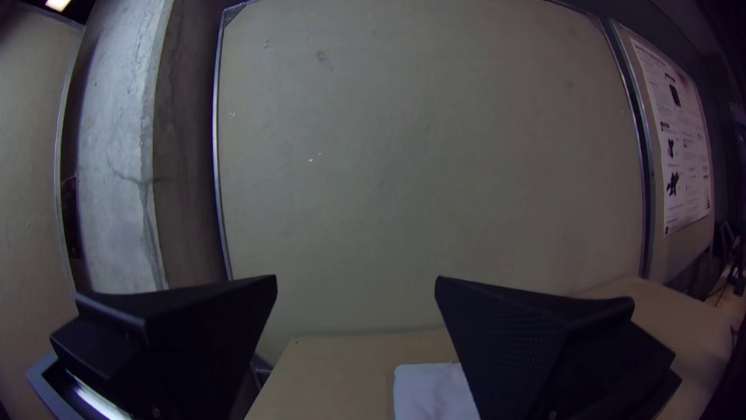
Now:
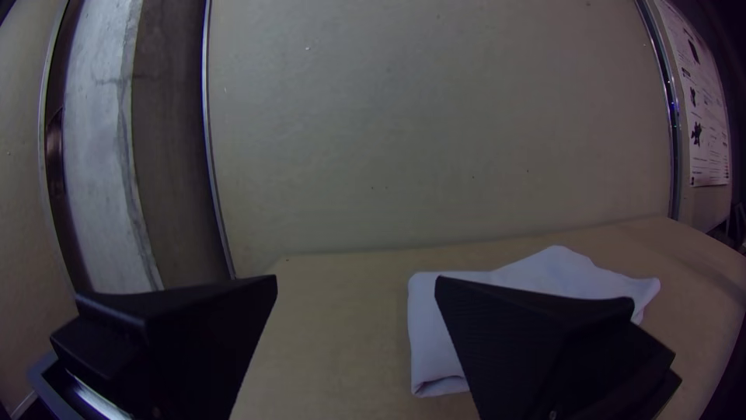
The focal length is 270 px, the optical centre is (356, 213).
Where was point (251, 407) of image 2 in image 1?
out of view
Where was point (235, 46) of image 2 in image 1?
[244, 148]
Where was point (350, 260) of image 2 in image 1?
[351, 344]
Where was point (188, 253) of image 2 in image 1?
hidden
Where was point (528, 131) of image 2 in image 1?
[501, 229]
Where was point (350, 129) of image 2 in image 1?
[349, 237]
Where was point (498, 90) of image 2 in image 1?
[477, 196]
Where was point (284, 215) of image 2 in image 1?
[293, 304]
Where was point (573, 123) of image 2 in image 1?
[543, 214]
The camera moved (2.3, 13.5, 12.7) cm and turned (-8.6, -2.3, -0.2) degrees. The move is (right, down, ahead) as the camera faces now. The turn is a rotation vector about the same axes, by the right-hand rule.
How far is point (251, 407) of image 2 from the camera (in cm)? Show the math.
In image 1: out of view, so can't triangulate
Depth by eye ≈ 18.5 cm
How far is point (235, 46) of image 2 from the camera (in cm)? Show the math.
In image 1: (244, 148)
Lens distortion: too large to triangulate
Depth by eye ≈ 51.6 cm
